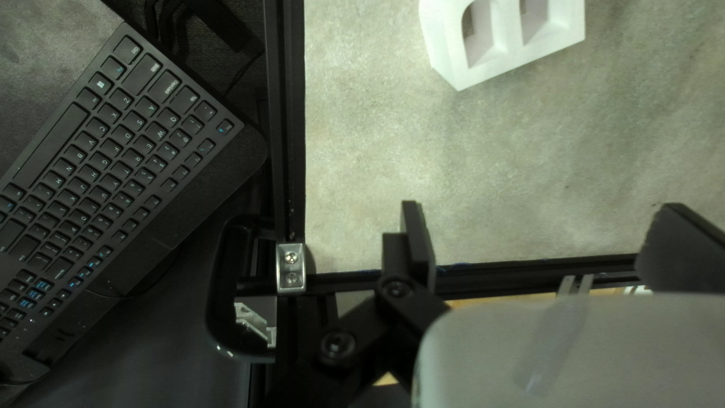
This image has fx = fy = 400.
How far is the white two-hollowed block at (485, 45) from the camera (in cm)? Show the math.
Actual size ≈ 6.8 cm
Edge pixels: (426, 45), (570, 45)
Apparent size = 570 − 426 = 144 px
Depth = focal length × actual size / apparent size = 400 × 6.8 / 144 = 18.9 cm
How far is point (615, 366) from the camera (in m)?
0.067
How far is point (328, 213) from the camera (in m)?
0.270
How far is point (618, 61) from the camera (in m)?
0.242
